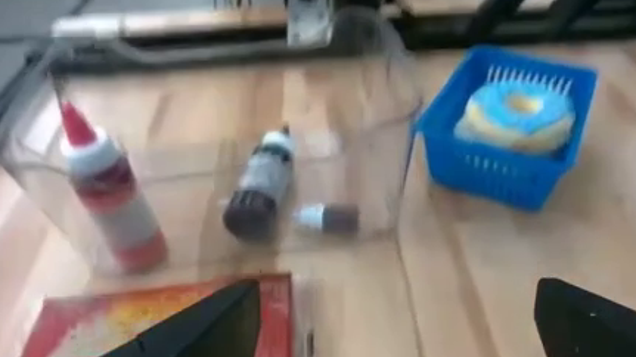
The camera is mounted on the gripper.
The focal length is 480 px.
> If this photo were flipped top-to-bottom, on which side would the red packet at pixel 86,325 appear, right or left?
left
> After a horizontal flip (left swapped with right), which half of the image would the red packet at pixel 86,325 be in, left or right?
right
